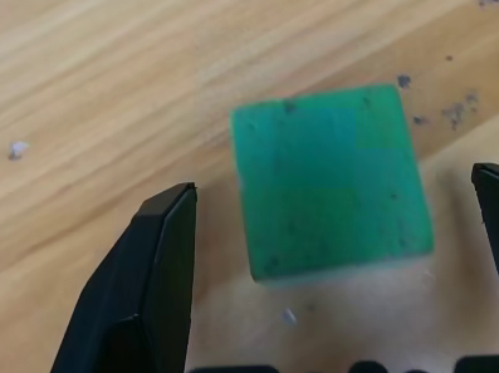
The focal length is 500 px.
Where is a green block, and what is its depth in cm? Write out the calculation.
Position in the image: (327, 167)
Opposite edges: (242, 196), (416, 167)
Apparent size = sqrt((416 - 242)^2 + (196 - 167)^2) = 176 px
Actual size ≈ 3.9 cm
Depth = focal length * actual size / apparent size = 500 * 3.9 / 176 = 11.1 cm
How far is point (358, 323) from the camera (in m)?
0.14
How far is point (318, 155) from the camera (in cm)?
11.2
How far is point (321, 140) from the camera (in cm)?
11.3
